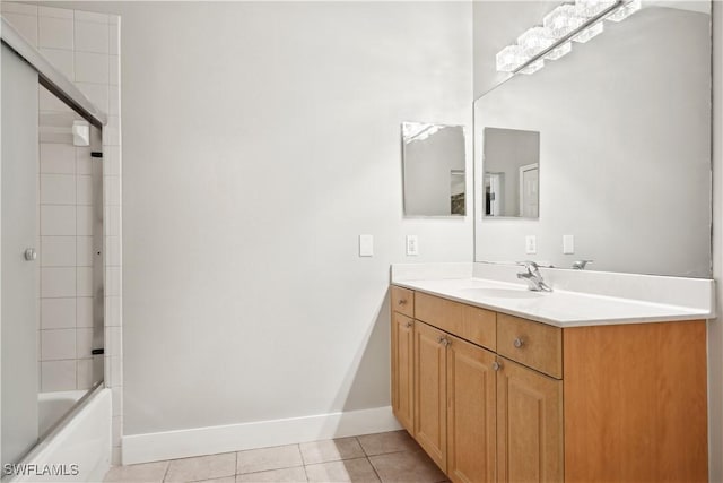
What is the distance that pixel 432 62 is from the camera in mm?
2598

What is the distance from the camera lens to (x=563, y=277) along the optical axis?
1916mm

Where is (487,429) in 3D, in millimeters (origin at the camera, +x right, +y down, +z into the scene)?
(442, 658, 1517)

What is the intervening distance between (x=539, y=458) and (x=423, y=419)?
0.87 metres

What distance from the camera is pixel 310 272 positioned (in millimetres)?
2396

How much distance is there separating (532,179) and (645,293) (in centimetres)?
82

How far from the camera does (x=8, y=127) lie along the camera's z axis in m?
1.31

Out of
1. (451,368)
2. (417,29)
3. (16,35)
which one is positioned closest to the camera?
(16,35)

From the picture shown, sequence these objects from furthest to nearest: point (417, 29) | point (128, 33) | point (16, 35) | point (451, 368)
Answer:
1. point (417, 29)
2. point (128, 33)
3. point (451, 368)
4. point (16, 35)

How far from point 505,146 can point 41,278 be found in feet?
7.21

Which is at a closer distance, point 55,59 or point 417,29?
point 55,59

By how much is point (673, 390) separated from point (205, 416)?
205cm

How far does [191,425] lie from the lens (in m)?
2.23

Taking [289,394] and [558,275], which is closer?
[558,275]

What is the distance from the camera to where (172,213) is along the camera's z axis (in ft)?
7.24

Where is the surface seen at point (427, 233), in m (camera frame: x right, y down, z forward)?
(0.39, -0.05, 2.57)

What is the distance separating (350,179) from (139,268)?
3.93 ft

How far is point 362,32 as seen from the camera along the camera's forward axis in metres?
2.48

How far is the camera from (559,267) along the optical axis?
194 cm

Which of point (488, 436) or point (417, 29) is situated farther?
point (417, 29)

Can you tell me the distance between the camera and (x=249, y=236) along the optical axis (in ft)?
7.57

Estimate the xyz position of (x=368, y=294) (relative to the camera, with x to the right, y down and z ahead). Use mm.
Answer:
(42, 306, 2490)

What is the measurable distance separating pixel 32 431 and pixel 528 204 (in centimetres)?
222
